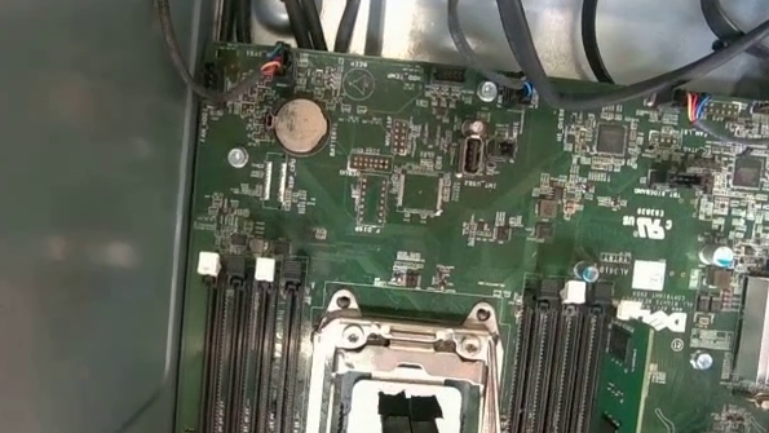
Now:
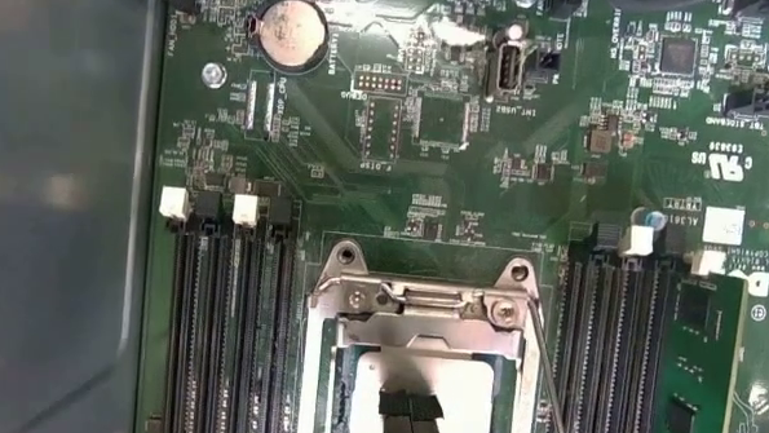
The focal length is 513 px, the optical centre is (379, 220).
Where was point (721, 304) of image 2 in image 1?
[636, 344]
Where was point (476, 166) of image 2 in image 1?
[448, 228]
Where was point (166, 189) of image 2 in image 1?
[202, 253]
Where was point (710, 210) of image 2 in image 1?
[637, 262]
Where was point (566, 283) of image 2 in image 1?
[521, 323]
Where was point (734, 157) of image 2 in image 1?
[657, 220]
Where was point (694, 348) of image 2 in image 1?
[618, 376]
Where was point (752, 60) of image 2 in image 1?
[671, 142]
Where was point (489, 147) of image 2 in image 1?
[459, 214]
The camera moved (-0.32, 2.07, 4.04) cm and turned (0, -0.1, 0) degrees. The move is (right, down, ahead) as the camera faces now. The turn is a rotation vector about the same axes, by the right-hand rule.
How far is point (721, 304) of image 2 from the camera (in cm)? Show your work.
Same point in image 1: (636, 344)
Lens distortion: small
With the camera's turn undone = (636, 344) rotated by (0, 0.1, 0) degrees = (637, 344)
Disparity in x = 637 - 721 = -84 px
Pixels from centre = 637 - 379 = 258 px
Depth = (focal length * move right - pixels from centre * move ahead) / disparity = (513 * (-0.32) - 258 * 4.04) / (-84) = (-164.16 - 1042.32) / (-84) = -1206.48 / (-84) = 14.4 cm
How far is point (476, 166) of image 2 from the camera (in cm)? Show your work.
Same point in image 1: (448, 228)
Lens distortion: small
With the camera's turn undone = (448, 228) rotated by (0, 0.1, 0) degrees = (449, 228)
Disparity in y = 228 - 166 = 62 px
Pixels from centre = 228 - 220 = 8 px
Depth = (focal length * move down - pixels from centre * move ahead) / disparity = (513 * 2.07 - 8 * 4.04) / 62 = (1061.91 - 32.32) / 62 = 1029.59 / 62 = 16.6 cm
